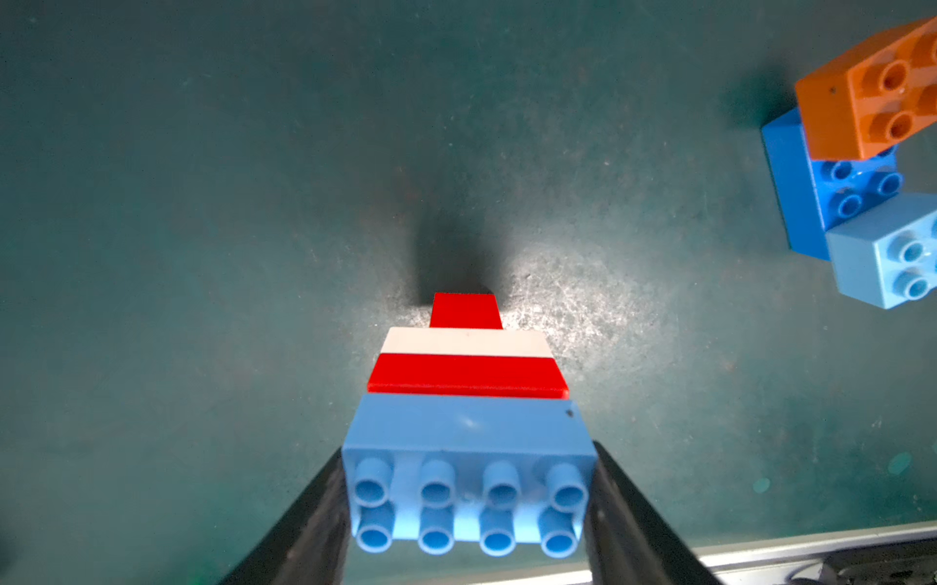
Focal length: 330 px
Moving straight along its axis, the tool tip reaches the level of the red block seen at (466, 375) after 1.0 cm.
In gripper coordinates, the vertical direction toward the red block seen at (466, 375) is up.
